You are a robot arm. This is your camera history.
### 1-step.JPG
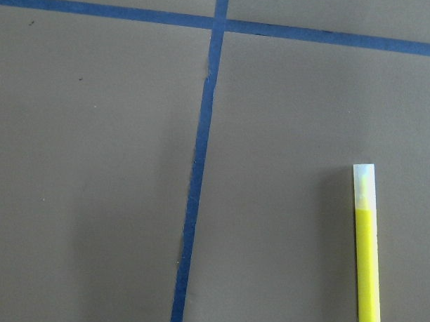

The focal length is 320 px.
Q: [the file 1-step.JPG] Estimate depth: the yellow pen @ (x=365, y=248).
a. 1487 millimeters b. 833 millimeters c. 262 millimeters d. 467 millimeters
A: c. 262 millimeters
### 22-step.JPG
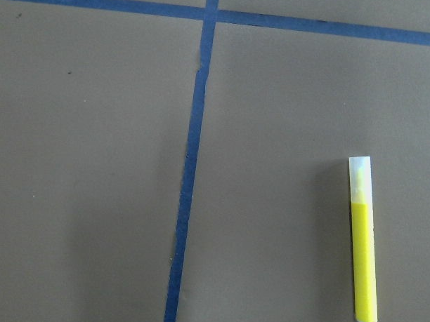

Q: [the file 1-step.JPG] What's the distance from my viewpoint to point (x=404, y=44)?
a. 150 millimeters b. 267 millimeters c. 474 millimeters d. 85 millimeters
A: b. 267 millimeters
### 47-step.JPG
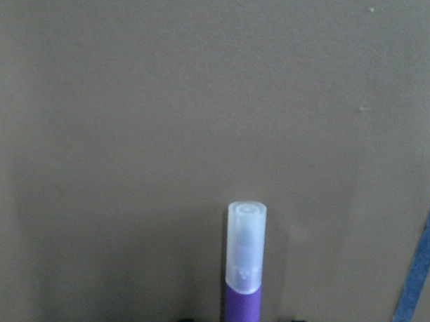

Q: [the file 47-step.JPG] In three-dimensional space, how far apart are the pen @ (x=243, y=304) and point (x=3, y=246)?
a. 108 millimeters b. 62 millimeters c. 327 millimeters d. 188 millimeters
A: a. 108 millimeters
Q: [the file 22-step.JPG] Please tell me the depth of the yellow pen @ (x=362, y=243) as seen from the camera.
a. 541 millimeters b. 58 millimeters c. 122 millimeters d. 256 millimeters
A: d. 256 millimeters
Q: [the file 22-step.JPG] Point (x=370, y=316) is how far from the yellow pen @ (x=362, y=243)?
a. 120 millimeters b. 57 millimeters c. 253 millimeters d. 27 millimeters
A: b. 57 millimeters
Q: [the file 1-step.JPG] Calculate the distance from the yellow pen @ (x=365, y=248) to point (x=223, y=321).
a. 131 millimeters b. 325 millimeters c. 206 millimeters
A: a. 131 millimeters
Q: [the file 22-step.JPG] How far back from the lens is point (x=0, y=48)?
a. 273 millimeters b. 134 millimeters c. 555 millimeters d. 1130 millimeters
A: a. 273 millimeters
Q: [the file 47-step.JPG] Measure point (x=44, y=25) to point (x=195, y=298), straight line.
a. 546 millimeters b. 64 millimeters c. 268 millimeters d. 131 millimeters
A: d. 131 millimeters
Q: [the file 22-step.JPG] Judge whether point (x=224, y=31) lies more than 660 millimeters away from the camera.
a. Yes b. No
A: b. No
